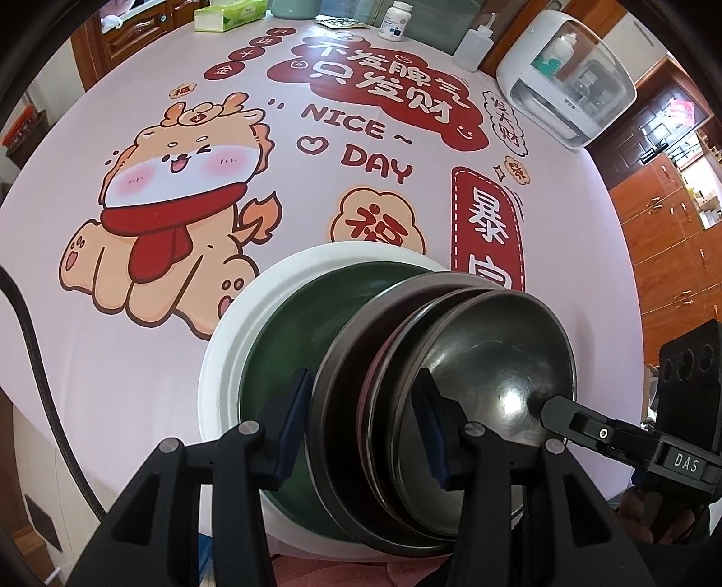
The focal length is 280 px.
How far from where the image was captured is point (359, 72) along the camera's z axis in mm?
299

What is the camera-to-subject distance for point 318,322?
16.8 centimetres

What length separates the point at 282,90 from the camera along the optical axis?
25.0cm

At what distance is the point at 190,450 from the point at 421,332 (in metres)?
0.09

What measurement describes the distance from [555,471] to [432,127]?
36.8 centimetres

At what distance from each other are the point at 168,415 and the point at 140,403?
25 mm

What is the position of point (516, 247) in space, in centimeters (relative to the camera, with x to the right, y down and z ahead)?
(17.5, -6.6, 26.8)

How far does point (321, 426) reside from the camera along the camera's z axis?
0.331ft

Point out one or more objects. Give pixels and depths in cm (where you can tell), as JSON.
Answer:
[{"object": "wider steel plate", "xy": [342, 375], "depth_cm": 10.8}, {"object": "clear lid", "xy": [568, 81]}, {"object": "round table", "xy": [113, 362]}, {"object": "cartoon dragon", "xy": [181, 190], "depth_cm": 18.8}, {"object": "steel bowl", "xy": [506, 375], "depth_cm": 13.3}, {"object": "dark green plate", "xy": [289, 334], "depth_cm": 16.1}]

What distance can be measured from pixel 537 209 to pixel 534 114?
0.33 metres

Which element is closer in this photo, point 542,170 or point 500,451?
point 500,451

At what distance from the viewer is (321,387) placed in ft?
0.35

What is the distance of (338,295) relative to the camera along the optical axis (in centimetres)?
17.3

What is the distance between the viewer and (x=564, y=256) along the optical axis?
0.974ft

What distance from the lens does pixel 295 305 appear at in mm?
164

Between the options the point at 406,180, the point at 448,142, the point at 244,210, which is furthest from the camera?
the point at 448,142

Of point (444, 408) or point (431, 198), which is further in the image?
point (431, 198)

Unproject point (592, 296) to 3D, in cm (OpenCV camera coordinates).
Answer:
(34.0, -1.4, 29.8)
